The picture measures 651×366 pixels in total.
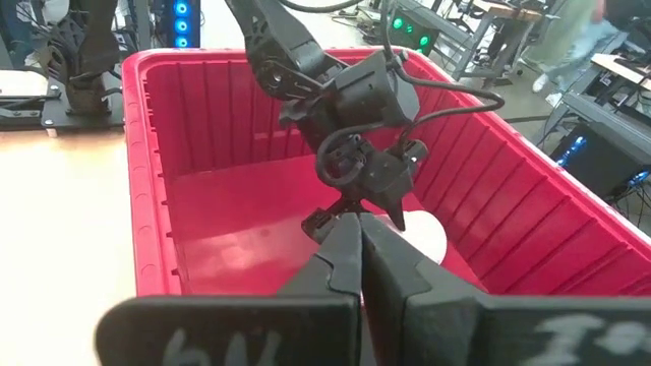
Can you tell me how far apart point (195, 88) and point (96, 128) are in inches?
9.90

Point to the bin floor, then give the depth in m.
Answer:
[244,234], 0.488 m

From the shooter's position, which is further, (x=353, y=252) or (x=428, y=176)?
(x=428, y=176)

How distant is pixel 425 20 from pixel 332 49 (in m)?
3.275

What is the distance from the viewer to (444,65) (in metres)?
3.471

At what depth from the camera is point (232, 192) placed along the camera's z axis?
1.766 feet

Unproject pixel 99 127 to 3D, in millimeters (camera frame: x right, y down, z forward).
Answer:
(-385, -93, 562)

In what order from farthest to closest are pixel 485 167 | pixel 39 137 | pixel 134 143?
pixel 39 137
pixel 485 167
pixel 134 143

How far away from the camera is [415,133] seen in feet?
1.917

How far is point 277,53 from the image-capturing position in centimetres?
34.3

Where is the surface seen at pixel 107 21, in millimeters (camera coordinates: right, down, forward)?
(-312, -230, 472)

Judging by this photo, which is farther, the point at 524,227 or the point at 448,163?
the point at 448,163

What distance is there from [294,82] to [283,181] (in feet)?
0.858

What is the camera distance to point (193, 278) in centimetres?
42.4

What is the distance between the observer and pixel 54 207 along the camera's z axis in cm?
45.3

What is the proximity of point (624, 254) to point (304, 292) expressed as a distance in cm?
41.6

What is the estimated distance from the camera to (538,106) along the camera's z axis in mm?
3722

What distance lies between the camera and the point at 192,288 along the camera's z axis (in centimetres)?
41.3
